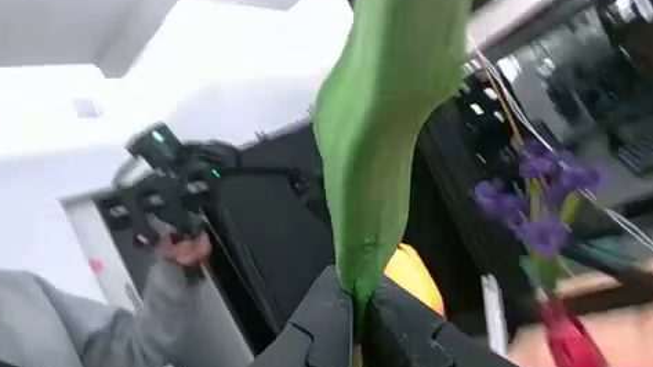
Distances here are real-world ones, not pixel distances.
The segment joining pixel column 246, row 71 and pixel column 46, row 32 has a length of 1.40 m.
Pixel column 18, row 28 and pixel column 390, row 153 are 3.67 m apart.
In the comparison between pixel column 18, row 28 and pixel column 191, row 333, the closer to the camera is pixel column 191, row 333.
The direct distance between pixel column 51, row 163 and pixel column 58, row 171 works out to 0.08 m.
